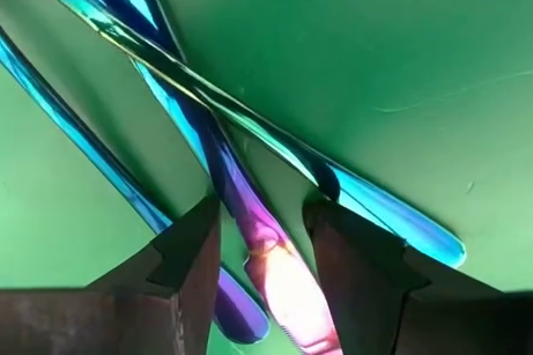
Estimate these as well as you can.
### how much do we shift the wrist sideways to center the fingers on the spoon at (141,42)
left 0.032 m

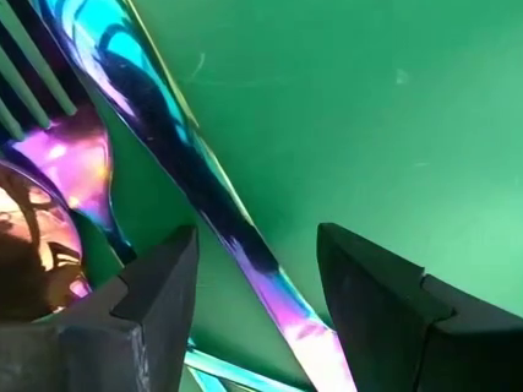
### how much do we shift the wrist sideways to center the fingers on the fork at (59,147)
left 0.047 m

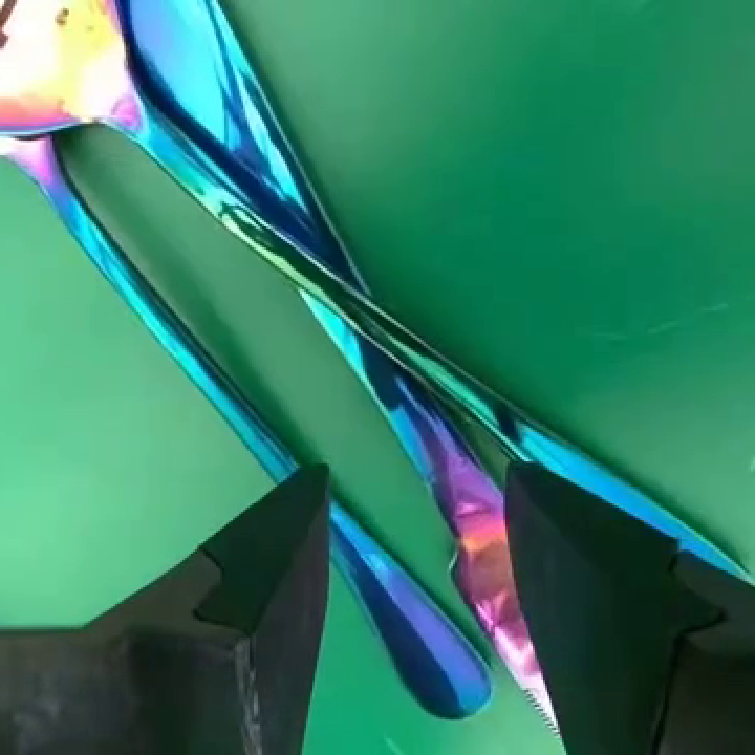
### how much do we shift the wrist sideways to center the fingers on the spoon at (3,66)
left 0.066 m

